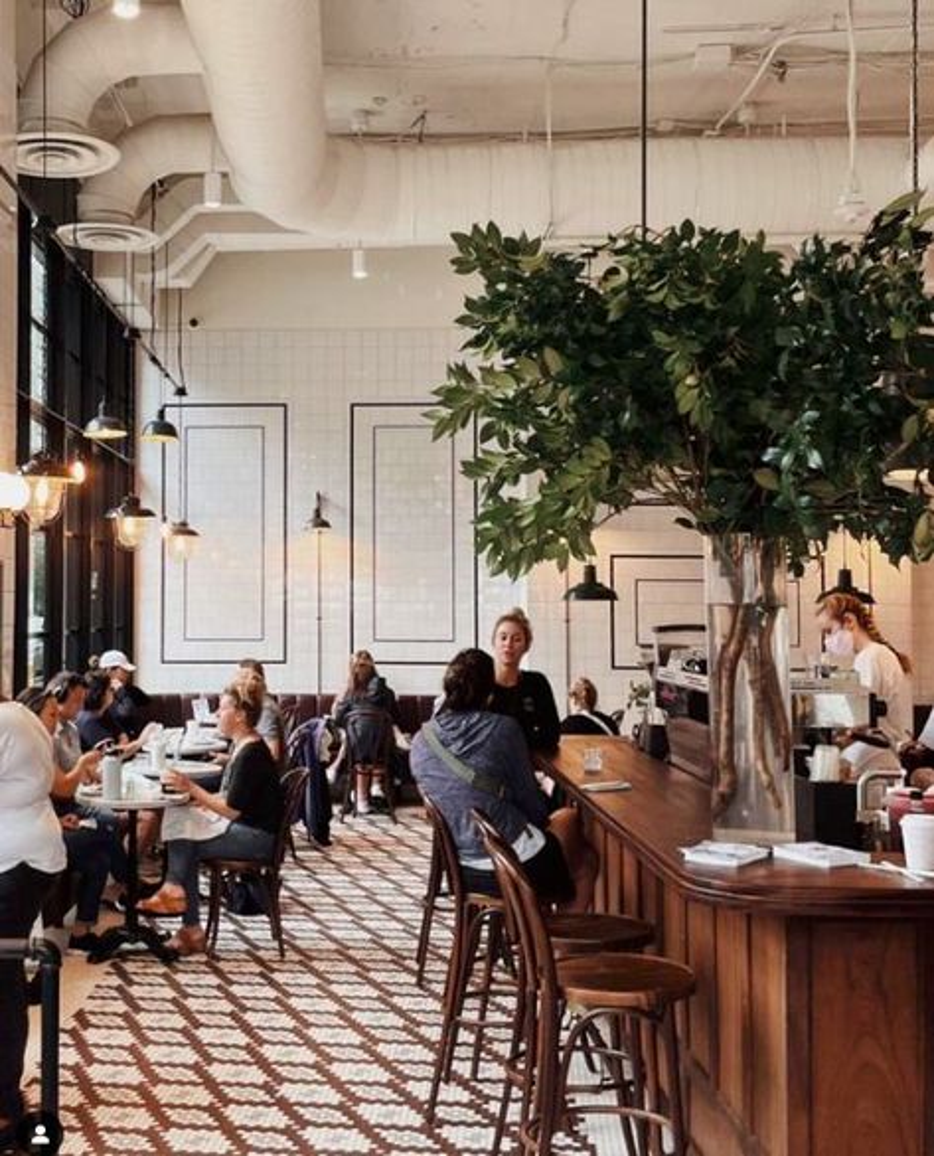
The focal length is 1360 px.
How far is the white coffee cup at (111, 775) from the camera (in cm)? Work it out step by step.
Edge pixels: (111, 754), (111, 800)
Actual span ≈ 21.8 cm
Span in pixels = 800 - 754 = 46 px
Depth = focal length × actual span / span in pixels = 1360 × 21.8 / 46 = 644.5 cm
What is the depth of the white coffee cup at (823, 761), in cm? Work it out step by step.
Edge pixels: (825, 744), (825, 782)
Actual span ≈ 9.8 cm
Span in pixels = 782 - 744 = 38 px
Depth = focal length × actual span / span in pixels = 1360 × 9.8 / 38 = 350.7 cm
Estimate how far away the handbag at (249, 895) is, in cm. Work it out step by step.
Edge pixels: (247, 874), (247, 916)
Actual span ≈ 23.3 cm
Span in pixels = 916 - 874 = 42 px
Depth = focal length × actual span / span in pixels = 1360 × 23.3 / 42 = 754.5 cm
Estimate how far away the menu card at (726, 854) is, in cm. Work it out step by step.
Edge pixels: (680, 851), (771, 856)
Actual span ≈ 19.9 cm
Span in pixels = √((771 - 680)² + (856 - 851)²) = 91 px
Depth = focal length × actual span / span in pixels = 1360 × 19.9 / 91 = 297.4 cm
